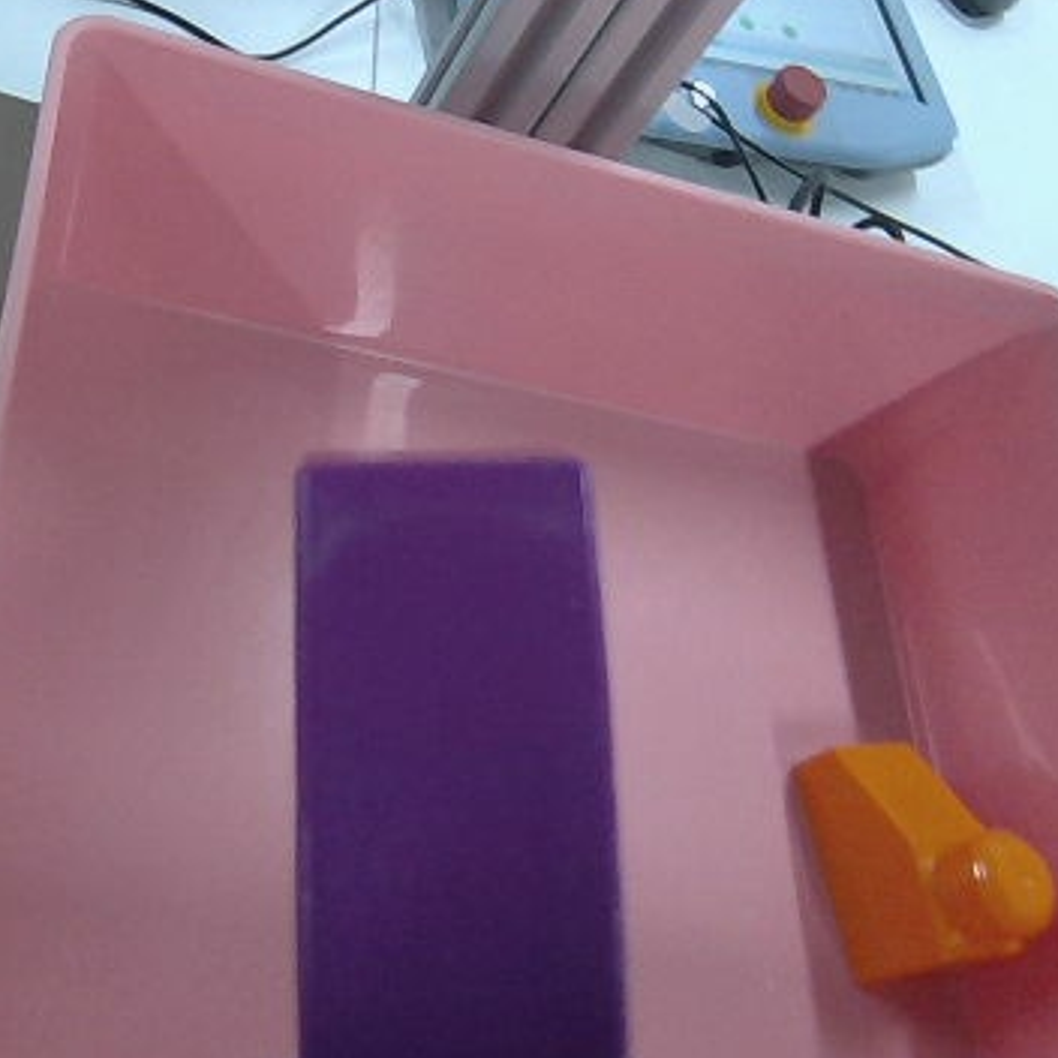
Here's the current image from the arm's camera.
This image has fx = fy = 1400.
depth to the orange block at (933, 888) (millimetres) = 380
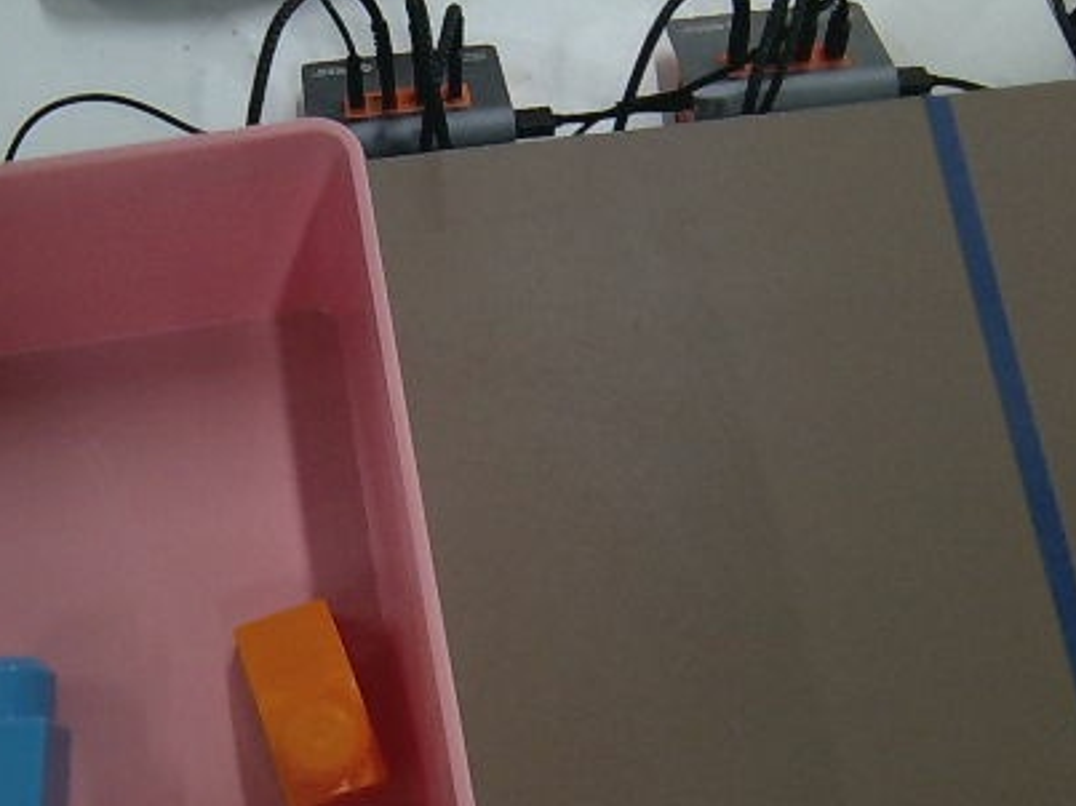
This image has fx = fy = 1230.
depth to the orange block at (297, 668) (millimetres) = 378
